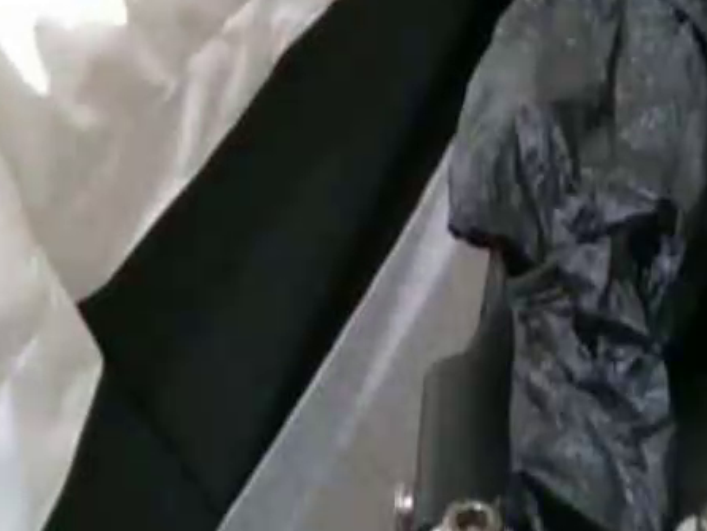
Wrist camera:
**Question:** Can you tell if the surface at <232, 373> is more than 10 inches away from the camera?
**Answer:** yes

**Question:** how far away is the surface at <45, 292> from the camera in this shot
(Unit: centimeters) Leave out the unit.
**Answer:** 29.7

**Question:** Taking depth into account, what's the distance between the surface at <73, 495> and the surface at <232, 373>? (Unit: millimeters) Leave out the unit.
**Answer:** 105

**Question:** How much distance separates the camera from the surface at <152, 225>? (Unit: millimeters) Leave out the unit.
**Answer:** 406

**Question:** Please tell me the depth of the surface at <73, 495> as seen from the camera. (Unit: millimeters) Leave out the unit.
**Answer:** 364

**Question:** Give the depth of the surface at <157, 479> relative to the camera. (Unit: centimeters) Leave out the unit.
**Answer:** 40.8

